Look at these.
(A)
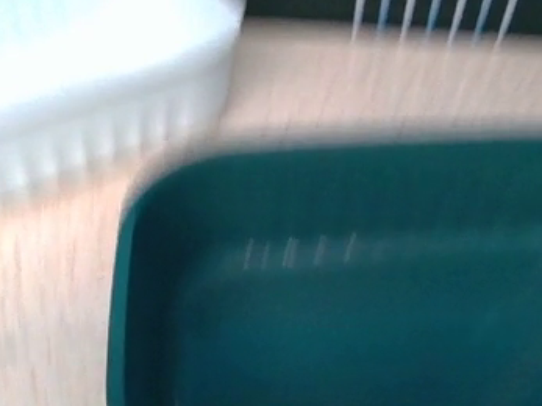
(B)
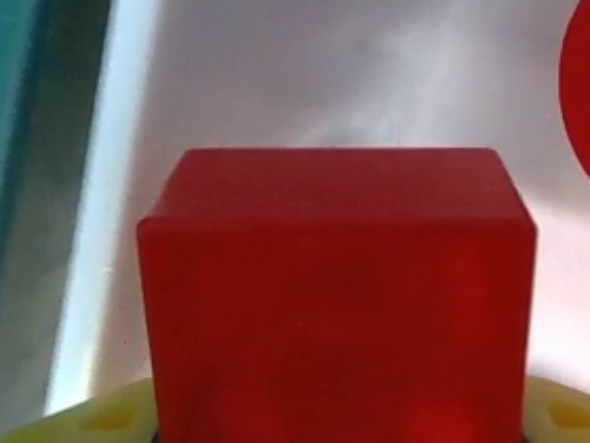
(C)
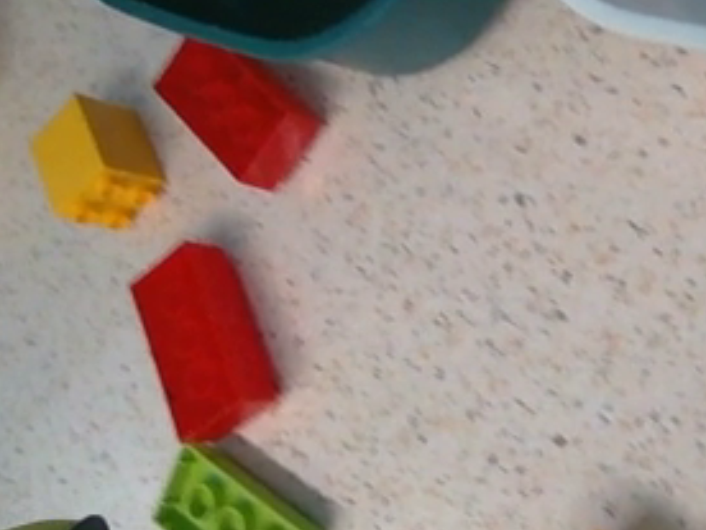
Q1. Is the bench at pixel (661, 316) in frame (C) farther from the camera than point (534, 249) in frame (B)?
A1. Yes.

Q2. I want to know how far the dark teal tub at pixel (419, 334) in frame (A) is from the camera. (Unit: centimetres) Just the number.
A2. 26.7

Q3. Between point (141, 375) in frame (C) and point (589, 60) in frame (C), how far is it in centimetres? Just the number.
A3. 21.1

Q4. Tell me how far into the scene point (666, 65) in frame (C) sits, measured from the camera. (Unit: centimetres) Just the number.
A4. 28.7

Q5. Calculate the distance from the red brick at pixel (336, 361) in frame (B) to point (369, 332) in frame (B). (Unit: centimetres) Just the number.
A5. 0.4

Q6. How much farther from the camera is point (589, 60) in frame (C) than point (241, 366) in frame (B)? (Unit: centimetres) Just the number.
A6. 22.8

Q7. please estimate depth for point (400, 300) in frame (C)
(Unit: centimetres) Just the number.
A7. 33.3

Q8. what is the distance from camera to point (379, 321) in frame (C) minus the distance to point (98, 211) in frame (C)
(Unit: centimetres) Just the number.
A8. -6.1

